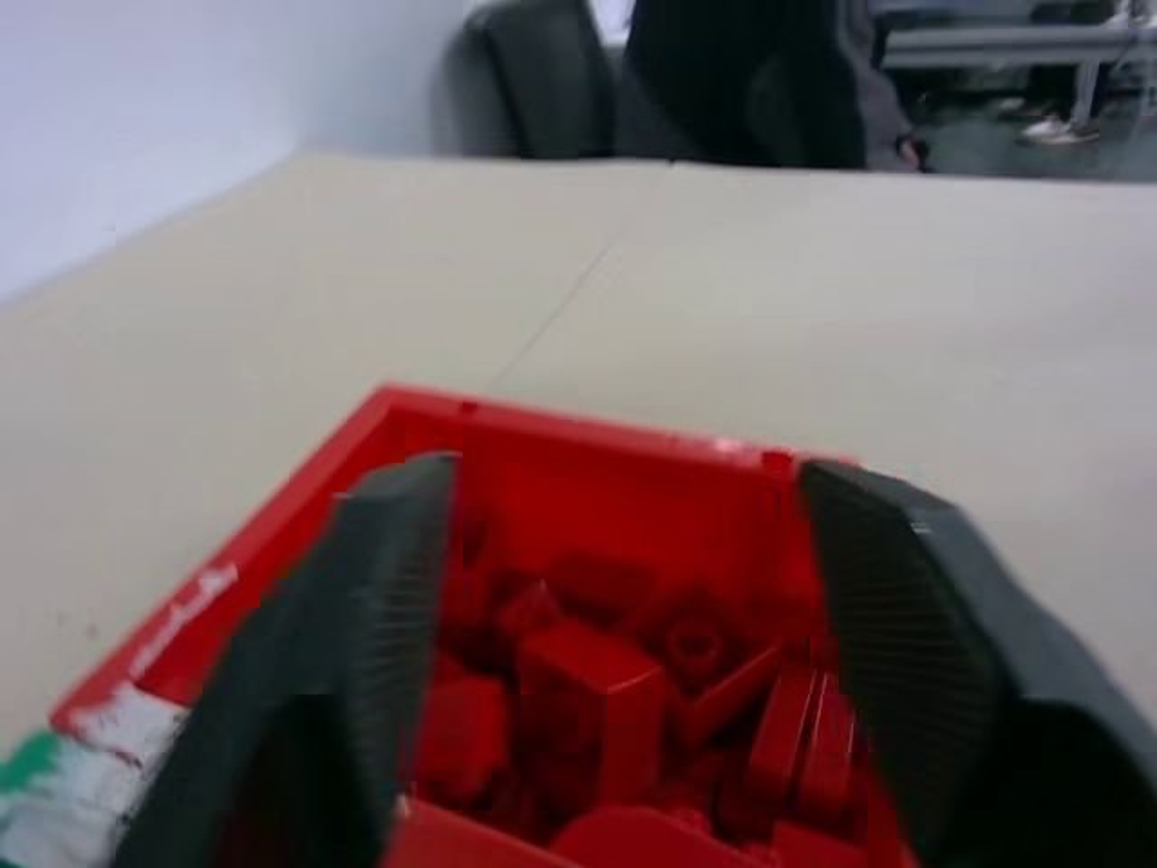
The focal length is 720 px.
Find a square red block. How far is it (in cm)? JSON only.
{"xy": [592, 695], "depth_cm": 17.5}
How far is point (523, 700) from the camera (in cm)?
19.2
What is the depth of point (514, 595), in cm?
22.2
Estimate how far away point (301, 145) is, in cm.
71.2
